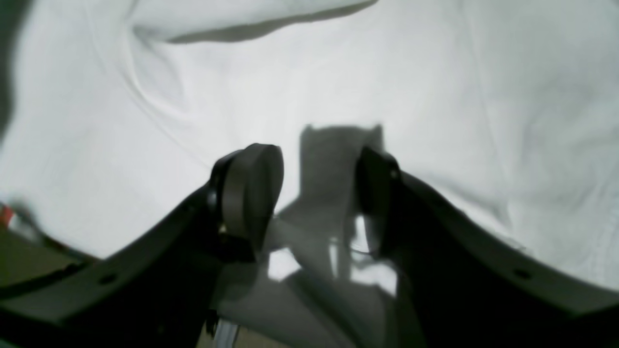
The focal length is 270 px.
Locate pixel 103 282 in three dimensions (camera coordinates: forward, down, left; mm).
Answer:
(51, 21, 41)

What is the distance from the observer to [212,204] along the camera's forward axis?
0.263 feet

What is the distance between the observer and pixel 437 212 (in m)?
0.073

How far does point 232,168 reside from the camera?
0.084 m

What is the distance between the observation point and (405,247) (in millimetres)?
85

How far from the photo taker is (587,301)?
43 mm

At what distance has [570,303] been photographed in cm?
4.3

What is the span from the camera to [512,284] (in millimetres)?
49

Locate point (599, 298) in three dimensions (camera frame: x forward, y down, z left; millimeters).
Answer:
(44, 21, -50)

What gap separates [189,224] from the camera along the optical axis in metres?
0.073

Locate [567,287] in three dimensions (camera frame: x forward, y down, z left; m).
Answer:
(0.048, 0.021, -0.048)

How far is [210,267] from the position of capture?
83 mm
